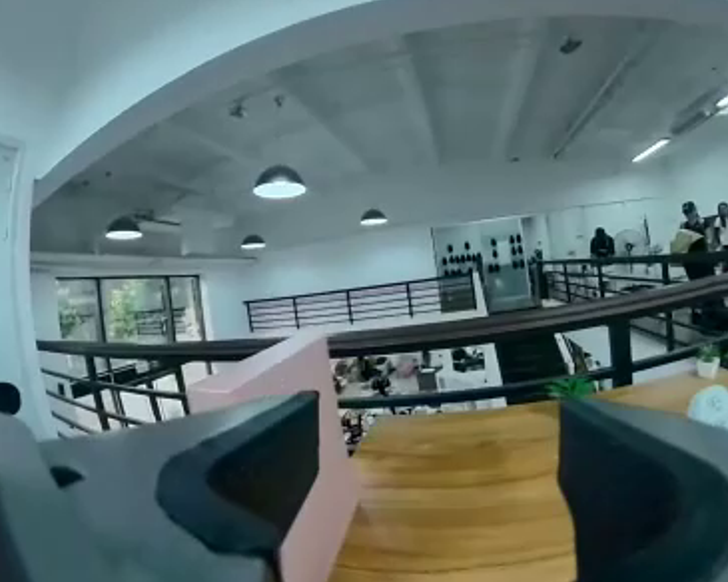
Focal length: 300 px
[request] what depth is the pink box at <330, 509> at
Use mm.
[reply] 420 millimetres
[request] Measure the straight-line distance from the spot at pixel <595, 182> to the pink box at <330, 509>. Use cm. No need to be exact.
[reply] 529 centimetres
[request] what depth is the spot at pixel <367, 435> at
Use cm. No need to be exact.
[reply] 77 centimetres
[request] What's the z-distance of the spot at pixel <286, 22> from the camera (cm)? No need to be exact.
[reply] 91 centimetres
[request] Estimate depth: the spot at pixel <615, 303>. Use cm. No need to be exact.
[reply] 70 centimetres
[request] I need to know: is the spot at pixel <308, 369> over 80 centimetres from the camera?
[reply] no
